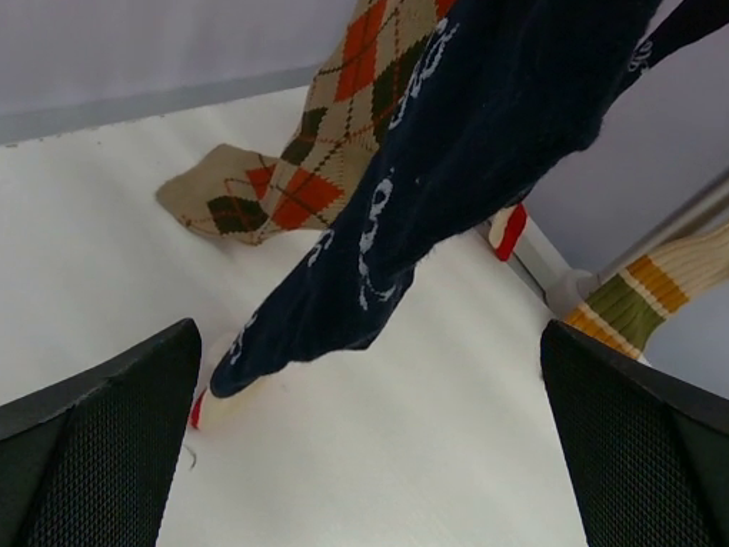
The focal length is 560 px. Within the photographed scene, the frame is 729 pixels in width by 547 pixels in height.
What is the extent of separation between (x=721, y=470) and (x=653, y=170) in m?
0.427

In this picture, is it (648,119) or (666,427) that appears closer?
(666,427)

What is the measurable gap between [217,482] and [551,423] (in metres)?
0.223

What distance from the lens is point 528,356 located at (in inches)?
15.73

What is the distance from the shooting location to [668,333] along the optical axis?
49.0 cm

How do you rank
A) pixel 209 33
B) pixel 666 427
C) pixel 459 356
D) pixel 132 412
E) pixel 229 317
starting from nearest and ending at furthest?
1. pixel 666 427
2. pixel 132 412
3. pixel 229 317
4. pixel 459 356
5. pixel 209 33

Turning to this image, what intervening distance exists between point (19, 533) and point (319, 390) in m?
0.234

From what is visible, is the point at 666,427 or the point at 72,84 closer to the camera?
the point at 666,427

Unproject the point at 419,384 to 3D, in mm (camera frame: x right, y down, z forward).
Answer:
(34, 68, 340)

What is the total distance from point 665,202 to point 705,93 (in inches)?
3.37

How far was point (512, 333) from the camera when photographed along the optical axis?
0.407 metres

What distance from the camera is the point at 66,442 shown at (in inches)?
3.41

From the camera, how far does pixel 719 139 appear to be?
15.86 inches

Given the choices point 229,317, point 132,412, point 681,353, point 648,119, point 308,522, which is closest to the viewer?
point 132,412

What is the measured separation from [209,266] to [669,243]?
29.7cm

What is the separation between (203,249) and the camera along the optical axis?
0.329 metres

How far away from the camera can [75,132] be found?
339 mm

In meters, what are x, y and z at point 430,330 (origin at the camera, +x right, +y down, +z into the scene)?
(0.044, 0.038, 0.372)

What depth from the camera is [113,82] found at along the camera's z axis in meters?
0.375

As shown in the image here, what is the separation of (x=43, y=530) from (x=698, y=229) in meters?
0.419

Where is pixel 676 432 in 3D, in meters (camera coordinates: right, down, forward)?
(0.048, 0.024, 0.084)

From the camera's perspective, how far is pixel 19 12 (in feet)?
0.974
